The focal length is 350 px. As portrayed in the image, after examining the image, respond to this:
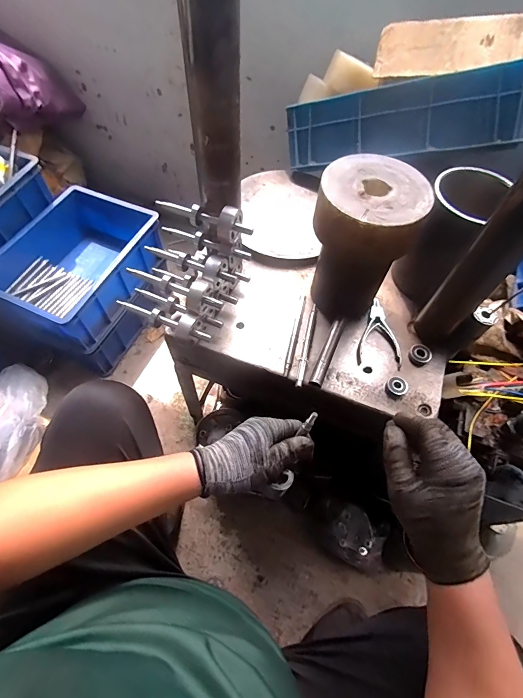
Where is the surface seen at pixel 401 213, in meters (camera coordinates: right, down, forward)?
(0.175, -0.169, 0.442)

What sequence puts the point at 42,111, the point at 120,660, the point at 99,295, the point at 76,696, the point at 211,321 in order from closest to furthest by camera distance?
the point at 76,696
the point at 120,660
the point at 211,321
the point at 99,295
the point at 42,111

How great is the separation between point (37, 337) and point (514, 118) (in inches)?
44.37

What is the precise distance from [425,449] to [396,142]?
59.2cm

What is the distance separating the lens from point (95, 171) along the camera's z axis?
4.352 ft

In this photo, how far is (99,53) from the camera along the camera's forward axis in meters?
1.005

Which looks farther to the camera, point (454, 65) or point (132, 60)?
point (132, 60)

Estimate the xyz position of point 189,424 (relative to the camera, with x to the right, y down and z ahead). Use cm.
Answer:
(-19.5, 20.3, 96.2)

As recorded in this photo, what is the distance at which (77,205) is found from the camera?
1.025 m

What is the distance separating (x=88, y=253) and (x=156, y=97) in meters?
0.513

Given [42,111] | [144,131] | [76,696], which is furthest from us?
[144,131]

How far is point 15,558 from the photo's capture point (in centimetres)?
32.9

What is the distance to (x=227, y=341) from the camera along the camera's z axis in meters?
0.595

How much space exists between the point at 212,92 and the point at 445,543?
0.532 metres

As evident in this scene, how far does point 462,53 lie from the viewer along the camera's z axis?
598mm

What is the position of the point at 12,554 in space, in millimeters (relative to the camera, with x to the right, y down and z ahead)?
(-230, 189, 326)

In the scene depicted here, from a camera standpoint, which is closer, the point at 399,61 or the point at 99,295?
the point at 399,61

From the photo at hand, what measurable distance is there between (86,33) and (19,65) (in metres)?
0.213

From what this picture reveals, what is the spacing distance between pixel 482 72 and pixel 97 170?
1.247 metres

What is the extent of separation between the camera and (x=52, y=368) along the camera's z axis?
101.4cm

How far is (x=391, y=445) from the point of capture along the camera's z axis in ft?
1.174

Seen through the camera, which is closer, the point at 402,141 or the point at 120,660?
the point at 120,660

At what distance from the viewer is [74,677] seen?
25.4cm
